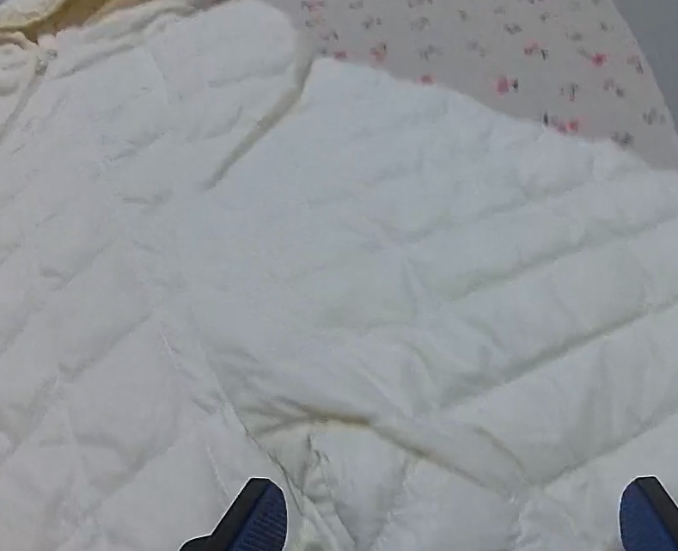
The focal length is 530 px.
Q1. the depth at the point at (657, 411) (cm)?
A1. 14.2

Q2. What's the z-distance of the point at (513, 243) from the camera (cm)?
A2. 18.5

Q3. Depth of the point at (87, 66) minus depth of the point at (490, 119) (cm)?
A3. 7.5

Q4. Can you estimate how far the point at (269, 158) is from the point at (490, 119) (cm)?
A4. 10.4

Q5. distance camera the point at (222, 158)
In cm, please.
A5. 22.8

